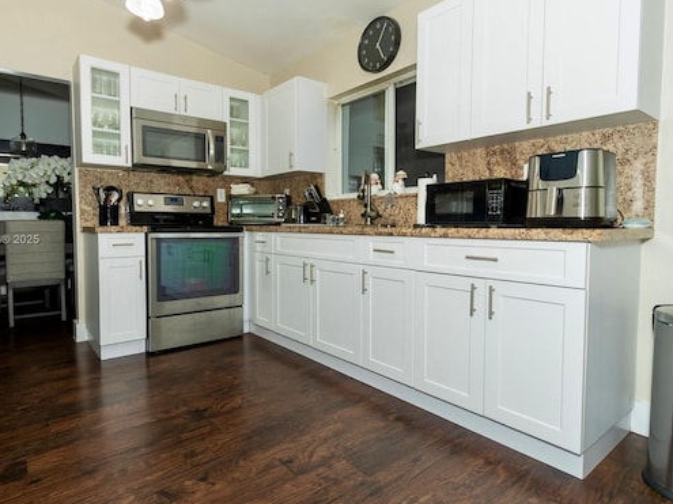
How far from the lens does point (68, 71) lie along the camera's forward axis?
3171 mm

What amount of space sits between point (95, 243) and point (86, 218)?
56 centimetres

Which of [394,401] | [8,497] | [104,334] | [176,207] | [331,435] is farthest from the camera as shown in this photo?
[176,207]

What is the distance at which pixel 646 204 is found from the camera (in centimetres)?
205

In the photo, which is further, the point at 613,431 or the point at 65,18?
the point at 65,18

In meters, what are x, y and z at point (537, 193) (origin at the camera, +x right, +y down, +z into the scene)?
(0.90, -0.27, 1.95)

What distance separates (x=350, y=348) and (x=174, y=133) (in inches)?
90.5

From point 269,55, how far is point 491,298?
10.5 ft

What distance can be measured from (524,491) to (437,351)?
659 millimetres

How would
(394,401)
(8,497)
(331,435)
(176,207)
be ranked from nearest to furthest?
(8,497) → (331,435) → (394,401) → (176,207)

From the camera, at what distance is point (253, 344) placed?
330 cm

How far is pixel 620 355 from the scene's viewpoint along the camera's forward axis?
1950 mm

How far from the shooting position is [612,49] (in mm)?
1817

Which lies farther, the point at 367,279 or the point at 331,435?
the point at 367,279

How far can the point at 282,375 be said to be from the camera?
2.64 meters

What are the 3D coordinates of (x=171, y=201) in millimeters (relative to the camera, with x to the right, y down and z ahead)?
(-1404, -428, 3400)

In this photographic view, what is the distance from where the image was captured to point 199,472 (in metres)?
1.63

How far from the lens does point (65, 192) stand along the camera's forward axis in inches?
183

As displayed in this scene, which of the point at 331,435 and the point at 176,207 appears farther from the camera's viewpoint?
the point at 176,207

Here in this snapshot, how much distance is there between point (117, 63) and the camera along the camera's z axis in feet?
10.3

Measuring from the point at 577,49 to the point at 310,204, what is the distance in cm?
225

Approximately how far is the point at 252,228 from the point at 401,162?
1.33 m

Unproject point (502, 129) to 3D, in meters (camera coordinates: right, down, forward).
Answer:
(0.84, -0.63, 2.20)
